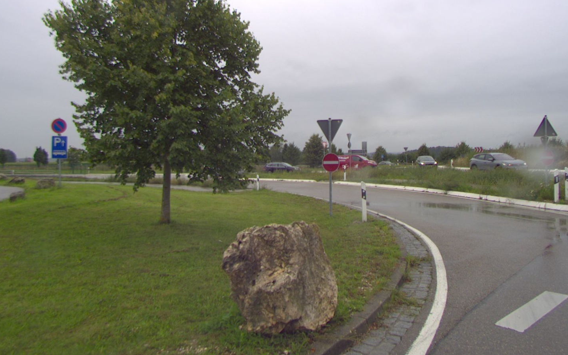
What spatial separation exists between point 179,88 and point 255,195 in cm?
1275

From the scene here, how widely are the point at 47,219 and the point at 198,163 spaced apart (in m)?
3.75

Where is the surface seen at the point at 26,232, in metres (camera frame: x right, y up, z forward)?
(-4.80, -0.99, 7.42)

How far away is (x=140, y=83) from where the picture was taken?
23.3 ft

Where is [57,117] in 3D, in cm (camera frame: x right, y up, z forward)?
(-913, 233, 1579)

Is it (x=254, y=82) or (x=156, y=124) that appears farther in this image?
(x=254, y=82)

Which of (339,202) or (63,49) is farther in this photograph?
(339,202)

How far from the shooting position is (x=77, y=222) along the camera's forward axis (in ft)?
28.3

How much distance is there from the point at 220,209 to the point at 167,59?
6.72 meters

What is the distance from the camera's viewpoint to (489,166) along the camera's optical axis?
955 inches

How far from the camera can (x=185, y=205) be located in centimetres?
1400

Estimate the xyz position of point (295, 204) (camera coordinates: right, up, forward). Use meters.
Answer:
(0.48, -1.07, 16.64)

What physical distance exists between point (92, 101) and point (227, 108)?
257 centimetres

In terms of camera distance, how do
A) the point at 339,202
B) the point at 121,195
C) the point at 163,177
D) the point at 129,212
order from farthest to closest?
the point at 339,202
the point at 121,195
the point at 129,212
the point at 163,177

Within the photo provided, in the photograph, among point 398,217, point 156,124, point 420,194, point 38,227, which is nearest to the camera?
point 156,124

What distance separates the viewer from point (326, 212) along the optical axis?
43.6 ft

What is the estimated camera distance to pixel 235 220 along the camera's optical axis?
10650mm

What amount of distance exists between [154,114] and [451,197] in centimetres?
1364

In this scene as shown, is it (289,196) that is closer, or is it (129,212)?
(129,212)

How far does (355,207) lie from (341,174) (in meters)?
20.0

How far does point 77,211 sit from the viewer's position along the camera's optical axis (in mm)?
9809

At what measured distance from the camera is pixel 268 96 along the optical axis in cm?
954

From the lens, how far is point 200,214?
11.7 meters
